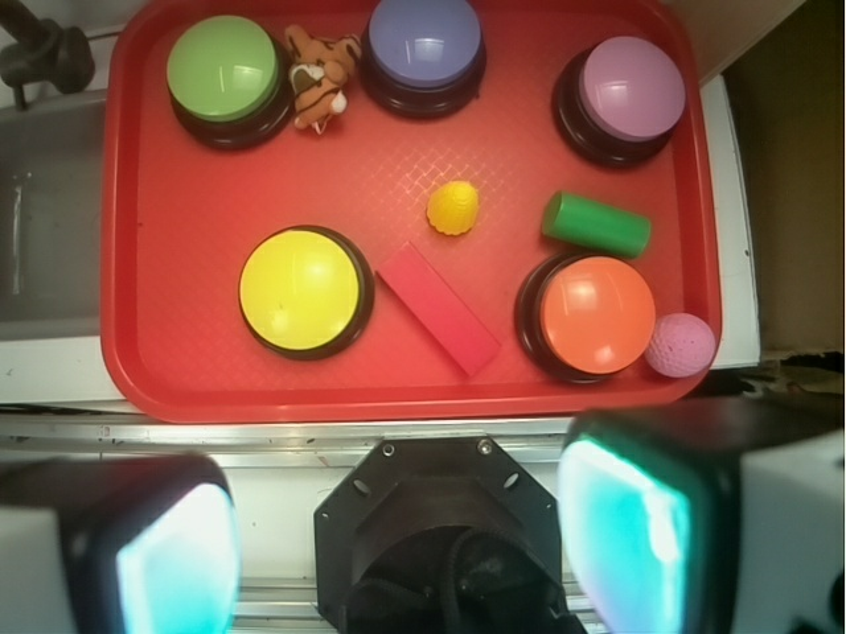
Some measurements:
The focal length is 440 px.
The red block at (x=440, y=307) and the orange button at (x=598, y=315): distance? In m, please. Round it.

Roughly 0.09 m.

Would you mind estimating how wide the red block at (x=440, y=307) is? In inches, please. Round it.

Best guess: 1 in.

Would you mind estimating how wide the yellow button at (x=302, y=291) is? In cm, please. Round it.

My estimate is 8 cm.

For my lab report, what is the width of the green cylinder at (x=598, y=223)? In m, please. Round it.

The green cylinder at (x=598, y=223): about 0.03 m.

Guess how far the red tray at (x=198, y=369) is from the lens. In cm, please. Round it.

Close to 29 cm.

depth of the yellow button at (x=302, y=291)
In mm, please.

That's 256 mm.

